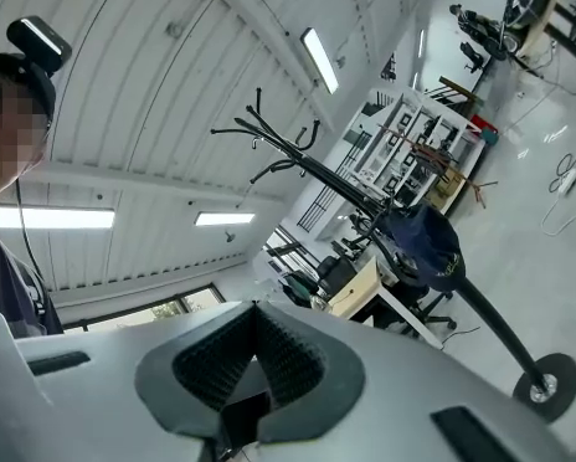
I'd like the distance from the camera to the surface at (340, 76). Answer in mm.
Approx. 2801 mm.
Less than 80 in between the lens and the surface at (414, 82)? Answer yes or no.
No.
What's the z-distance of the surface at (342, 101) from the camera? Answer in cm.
Approx. 337.9 cm.
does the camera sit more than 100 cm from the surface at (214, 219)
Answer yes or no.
Yes.
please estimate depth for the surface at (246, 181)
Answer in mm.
Approx. 3024 mm.
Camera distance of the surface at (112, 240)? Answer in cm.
Approx. 172.9 cm.
